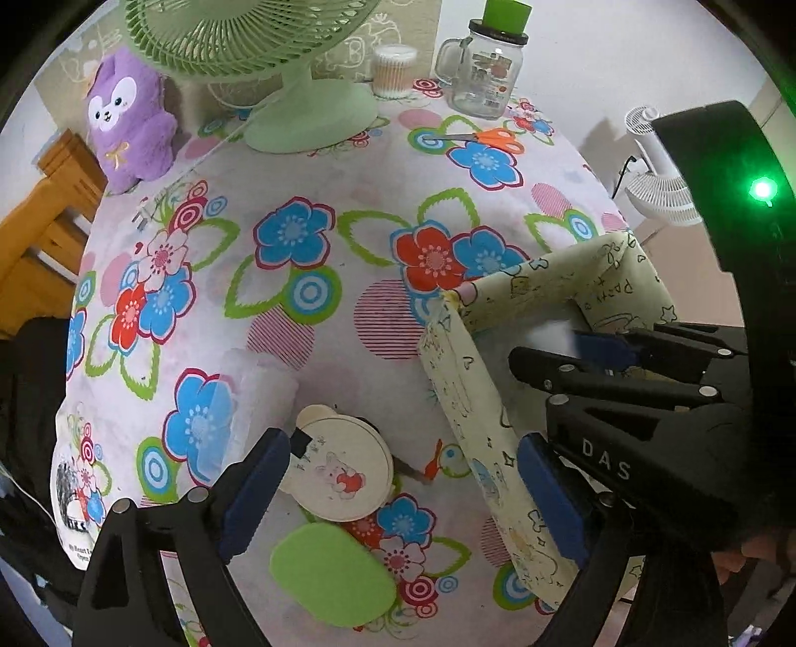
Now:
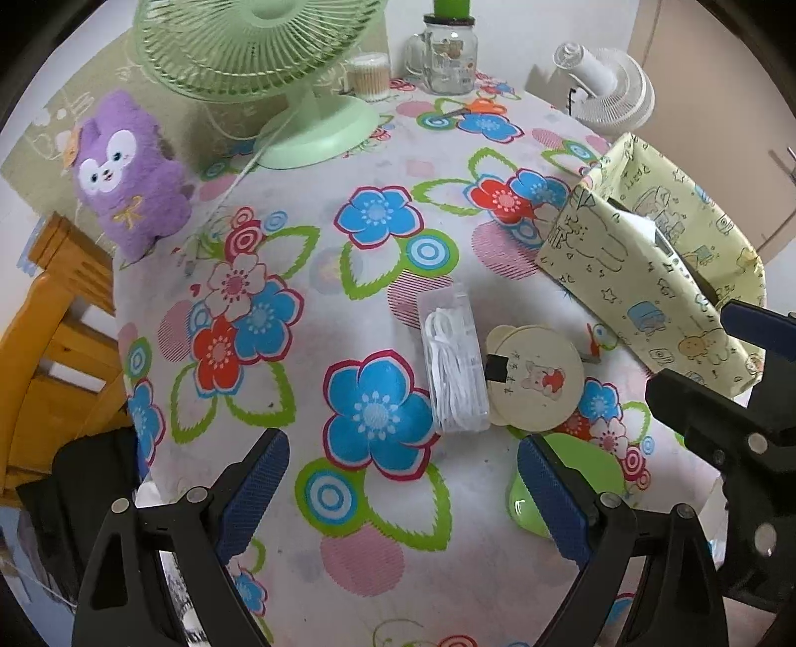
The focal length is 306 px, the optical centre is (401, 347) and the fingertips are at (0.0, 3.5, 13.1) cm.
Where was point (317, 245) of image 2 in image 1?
[229, 247]
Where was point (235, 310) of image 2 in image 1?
[152, 283]
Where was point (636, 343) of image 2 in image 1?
[481, 488]
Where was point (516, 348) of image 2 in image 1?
[325, 434]
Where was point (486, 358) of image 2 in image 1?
[294, 429]
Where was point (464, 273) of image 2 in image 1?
[329, 331]
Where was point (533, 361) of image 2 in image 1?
[336, 454]
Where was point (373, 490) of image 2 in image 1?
[181, 482]
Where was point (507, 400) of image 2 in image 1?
[296, 475]
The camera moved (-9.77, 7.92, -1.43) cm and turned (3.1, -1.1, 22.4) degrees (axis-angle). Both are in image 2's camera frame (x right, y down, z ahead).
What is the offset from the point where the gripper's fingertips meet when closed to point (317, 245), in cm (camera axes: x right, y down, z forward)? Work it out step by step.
In image 1: (229, 247)
Lens distortion: too large to triangulate
Estimated depth: about 25.8 cm
Right of the camera: about -7.6 cm
Down from the camera: about -9.2 cm
From the fingertips = (right, down, depth) - fingertips = (-7.6, -9.2, 25.8) - (0.0, 3.5, 13.1) = (-7.6, -12.7, 12.7) cm
Between the fingers? no
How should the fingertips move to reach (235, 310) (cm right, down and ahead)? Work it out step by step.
In image 1: (152, 283)
Lens distortion: too large to triangulate
Estimated depth: about 24.2 cm
Right of the camera: about -14.8 cm
Down from the camera: about -3.3 cm
From the fingertips = (right, down, depth) - fingertips = (-14.8, -3.3, 24.2) - (0.0, 3.5, 13.1) = (-14.8, -6.8, 11.1) cm
Between the fingers? no
